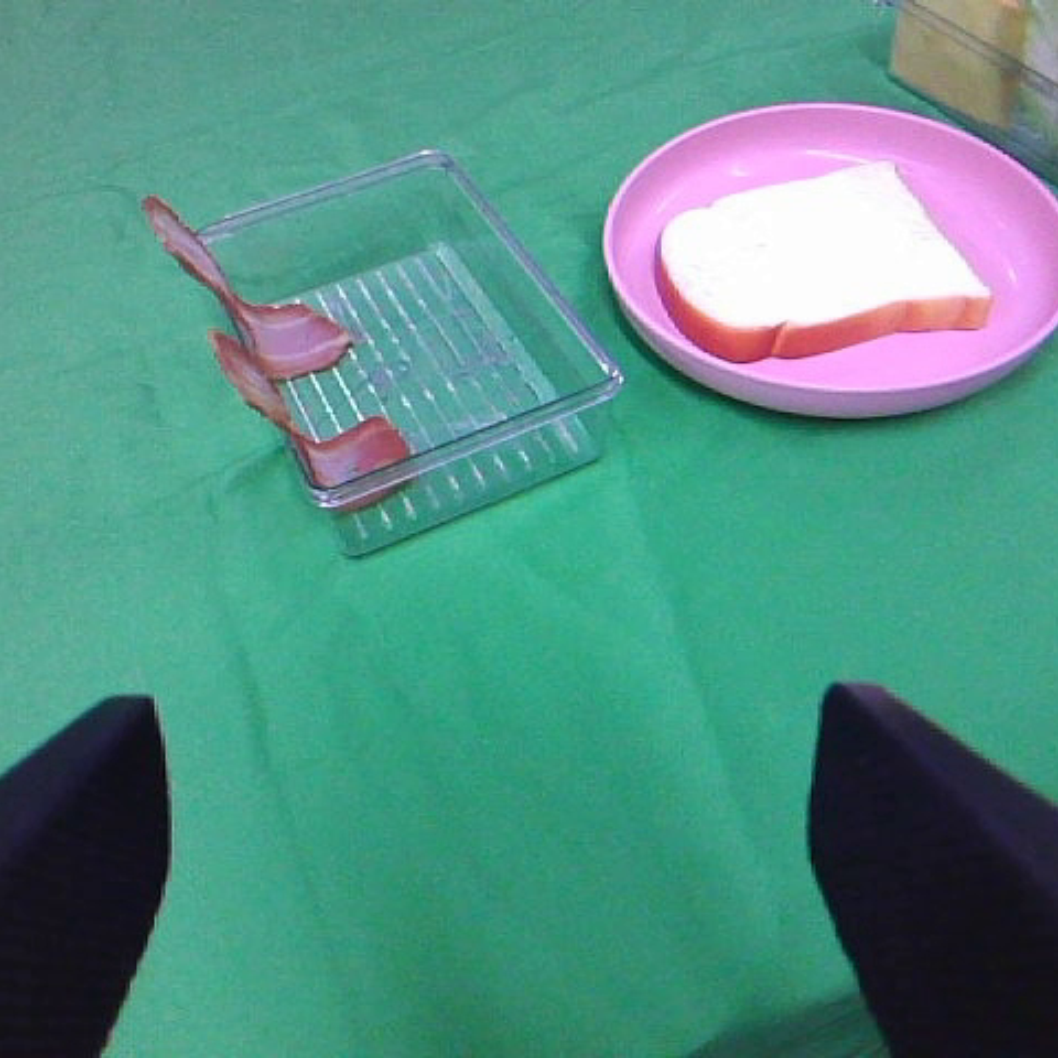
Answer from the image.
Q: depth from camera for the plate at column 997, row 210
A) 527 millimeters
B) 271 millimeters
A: A)
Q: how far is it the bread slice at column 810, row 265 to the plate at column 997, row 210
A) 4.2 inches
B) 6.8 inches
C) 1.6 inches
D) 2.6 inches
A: A)
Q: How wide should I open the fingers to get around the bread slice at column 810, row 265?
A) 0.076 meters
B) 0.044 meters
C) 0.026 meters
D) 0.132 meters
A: D)
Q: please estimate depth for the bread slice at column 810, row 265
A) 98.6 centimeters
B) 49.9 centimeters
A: B)
